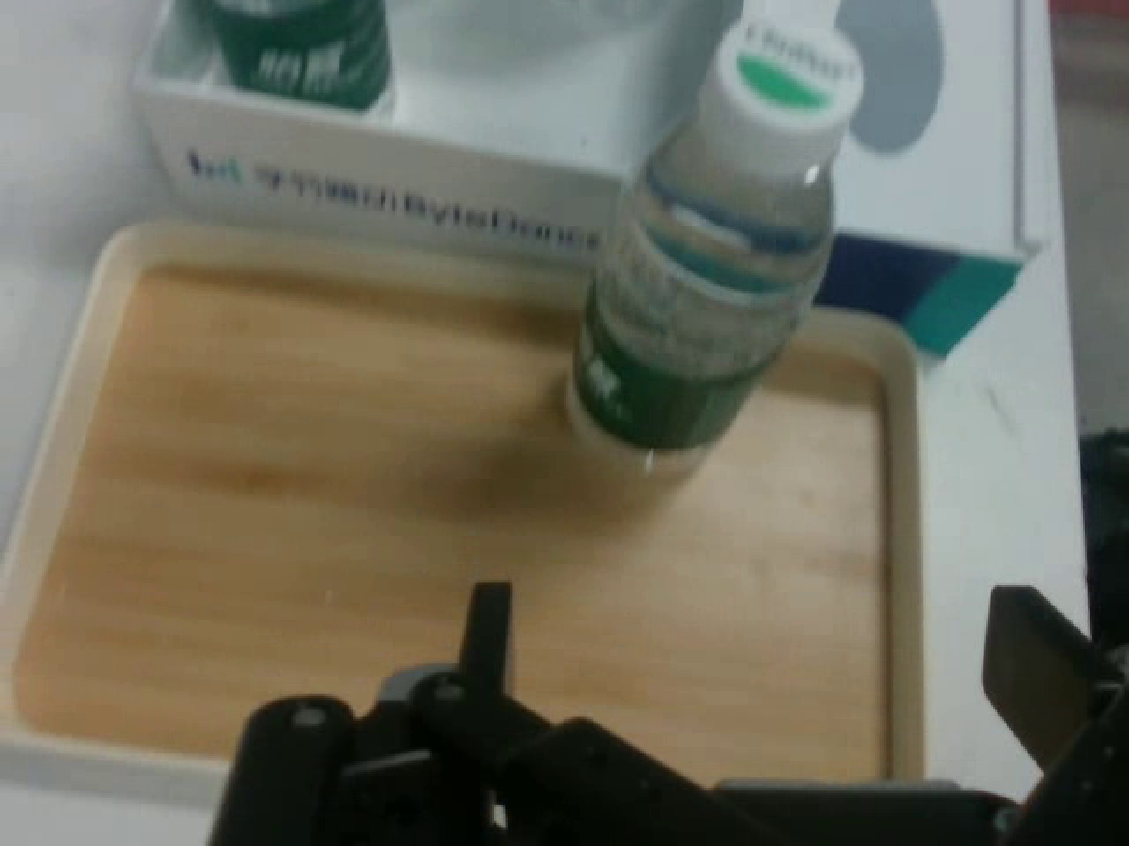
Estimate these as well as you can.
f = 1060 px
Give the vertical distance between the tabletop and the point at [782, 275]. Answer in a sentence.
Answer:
It's 0.140 m up.
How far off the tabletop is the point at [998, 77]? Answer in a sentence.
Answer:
It's 0.073 m up.
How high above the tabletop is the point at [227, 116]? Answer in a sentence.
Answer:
Its height is 0.070 m.
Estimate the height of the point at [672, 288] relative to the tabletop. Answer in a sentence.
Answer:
It's 0.131 m up.
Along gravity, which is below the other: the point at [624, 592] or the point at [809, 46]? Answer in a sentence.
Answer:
The point at [624, 592] is lower.
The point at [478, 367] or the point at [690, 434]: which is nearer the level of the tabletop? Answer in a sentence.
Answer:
It's the point at [478, 367].
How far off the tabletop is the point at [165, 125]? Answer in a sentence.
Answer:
Its height is 0.059 m.
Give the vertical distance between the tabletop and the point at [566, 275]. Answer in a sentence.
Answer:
Its height is 0.015 m.
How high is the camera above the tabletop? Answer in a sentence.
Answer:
The camera is at 0.366 m.
